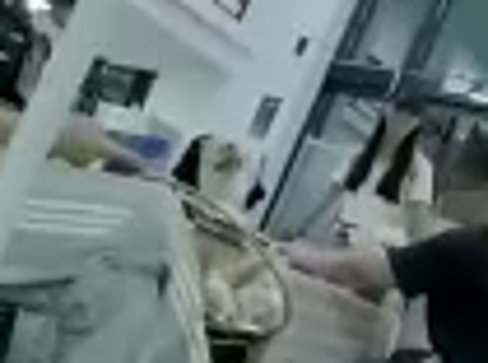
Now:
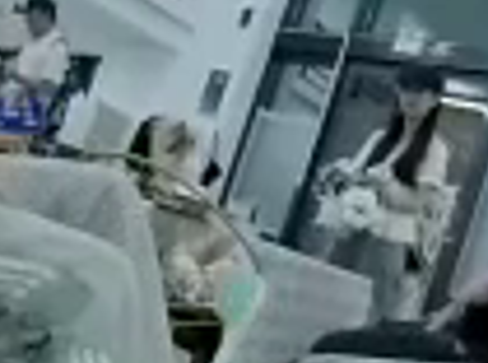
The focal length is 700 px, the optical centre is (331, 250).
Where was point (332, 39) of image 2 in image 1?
[384, 73]
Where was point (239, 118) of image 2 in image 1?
[287, 144]
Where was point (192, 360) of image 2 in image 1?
out of view
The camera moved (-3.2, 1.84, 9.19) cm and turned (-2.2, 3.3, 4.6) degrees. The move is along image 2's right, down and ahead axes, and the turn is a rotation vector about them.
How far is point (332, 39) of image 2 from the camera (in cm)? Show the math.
In image 1: (384, 73)
Lens distortion: small
With the camera's turn undone = (384, 73) rotated by (2.2, -3.3, -4.6) degrees = (328, 42)
Shift in x = 328 - 332 = -4 px, too small to triangulate
Estimated depth: about 613.0 cm
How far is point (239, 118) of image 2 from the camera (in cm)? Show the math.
In image 1: (287, 144)
Lens distortion: small
With the camera's turn undone = (287, 144) rotated by (2.2, -3.3, -4.6) degrees = (236, 121)
Shift in x = 236 - 239 = -3 px, too small to triangulate
Estimated depth: about 635.9 cm
